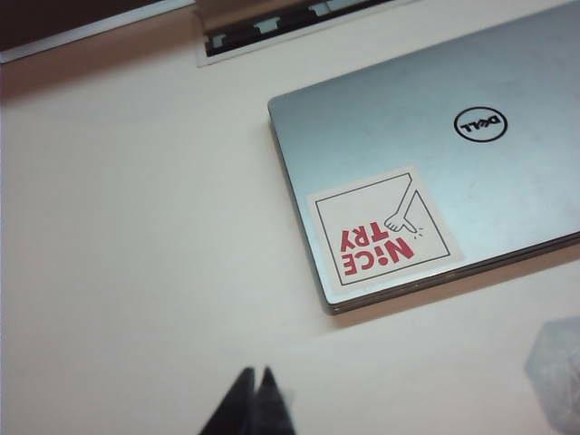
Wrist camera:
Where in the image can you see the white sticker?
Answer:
x=382, y=229
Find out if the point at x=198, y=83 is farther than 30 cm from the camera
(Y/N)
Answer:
Y.
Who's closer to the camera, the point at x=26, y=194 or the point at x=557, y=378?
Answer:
The point at x=557, y=378.
